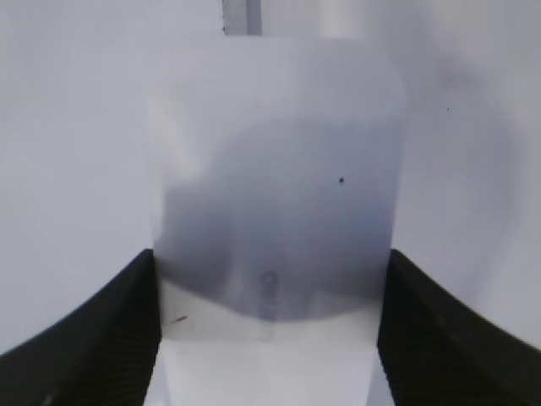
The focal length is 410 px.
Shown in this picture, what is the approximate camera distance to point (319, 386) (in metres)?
0.126

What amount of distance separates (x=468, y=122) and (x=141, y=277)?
1.067 ft

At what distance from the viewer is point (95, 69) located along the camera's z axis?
0.300m

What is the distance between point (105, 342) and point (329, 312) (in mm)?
60

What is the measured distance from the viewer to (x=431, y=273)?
1.139 feet

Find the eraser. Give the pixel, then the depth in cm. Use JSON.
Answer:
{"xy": [275, 186], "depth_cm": 10.1}

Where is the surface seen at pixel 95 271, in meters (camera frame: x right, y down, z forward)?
(-0.128, 0.061, 0.303)

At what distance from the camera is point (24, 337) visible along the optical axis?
0.296 m

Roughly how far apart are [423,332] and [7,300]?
12.07 inches

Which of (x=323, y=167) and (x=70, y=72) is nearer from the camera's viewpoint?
(x=323, y=167)

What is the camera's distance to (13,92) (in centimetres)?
29.3

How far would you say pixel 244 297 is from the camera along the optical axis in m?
0.112

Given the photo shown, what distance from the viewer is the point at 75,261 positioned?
30.0cm

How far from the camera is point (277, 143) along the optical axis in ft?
0.322

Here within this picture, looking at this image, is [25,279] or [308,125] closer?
[308,125]

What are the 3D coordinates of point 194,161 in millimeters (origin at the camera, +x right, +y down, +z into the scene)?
(-19, -6, 100)

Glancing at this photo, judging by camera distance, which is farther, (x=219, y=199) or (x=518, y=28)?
(x=518, y=28)

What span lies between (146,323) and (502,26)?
375 mm
